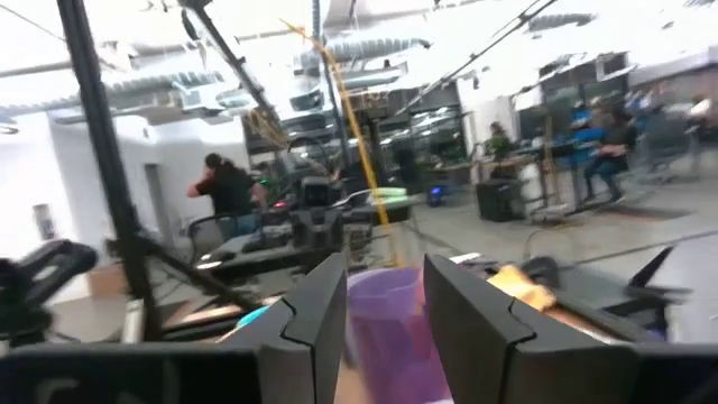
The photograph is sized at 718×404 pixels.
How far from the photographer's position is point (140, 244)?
0.716 meters

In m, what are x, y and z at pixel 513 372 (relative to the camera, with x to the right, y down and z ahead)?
(0.026, 0.028, 0.061)

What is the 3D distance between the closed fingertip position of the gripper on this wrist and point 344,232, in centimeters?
50.7

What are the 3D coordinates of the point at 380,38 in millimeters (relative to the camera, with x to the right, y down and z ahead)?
(341, -2250, 4887)

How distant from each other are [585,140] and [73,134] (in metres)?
6.842

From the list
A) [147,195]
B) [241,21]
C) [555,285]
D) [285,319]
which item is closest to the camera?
[285,319]

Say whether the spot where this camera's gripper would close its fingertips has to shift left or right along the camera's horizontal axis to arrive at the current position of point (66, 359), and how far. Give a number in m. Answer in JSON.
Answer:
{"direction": "left", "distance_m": 0.039}

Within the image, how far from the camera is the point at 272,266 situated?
3.943 ft

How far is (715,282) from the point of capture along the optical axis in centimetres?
242.9

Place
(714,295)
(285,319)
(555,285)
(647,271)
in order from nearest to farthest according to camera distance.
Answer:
(285,319), (555,285), (647,271), (714,295)

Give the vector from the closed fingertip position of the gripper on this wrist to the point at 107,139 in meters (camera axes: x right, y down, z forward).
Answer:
(-0.471, -0.142, 0.563)

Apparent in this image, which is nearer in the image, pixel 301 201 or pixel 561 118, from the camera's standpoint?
pixel 301 201

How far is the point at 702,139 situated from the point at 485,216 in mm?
3075

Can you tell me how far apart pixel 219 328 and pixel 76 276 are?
390 mm

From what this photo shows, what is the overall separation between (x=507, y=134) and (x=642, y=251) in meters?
3.007

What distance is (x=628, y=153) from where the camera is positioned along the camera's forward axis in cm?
532.6

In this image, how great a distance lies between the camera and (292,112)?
532.1 cm

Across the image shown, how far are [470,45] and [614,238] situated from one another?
11.200 ft

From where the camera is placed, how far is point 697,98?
500.9 centimetres

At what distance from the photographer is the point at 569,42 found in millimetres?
5264

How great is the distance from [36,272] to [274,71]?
487.7cm

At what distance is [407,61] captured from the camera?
5801 millimetres

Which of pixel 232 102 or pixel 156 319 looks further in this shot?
pixel 232 102

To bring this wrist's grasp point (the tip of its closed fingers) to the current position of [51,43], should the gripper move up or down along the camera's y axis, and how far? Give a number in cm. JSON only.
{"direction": "up", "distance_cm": 166.4}

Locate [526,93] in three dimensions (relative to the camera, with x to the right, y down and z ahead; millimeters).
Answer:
(2590, -1704, 5495)

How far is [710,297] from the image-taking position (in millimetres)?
2248
